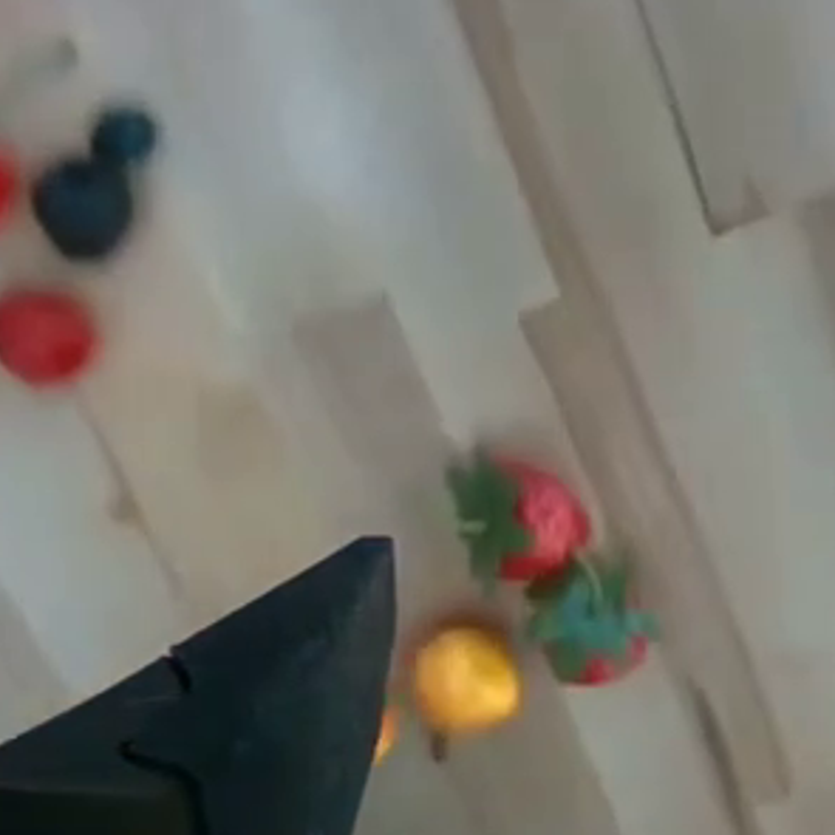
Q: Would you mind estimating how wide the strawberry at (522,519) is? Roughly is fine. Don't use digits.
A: Three centimetres
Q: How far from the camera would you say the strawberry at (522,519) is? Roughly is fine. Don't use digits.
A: Twenty-five centimetres
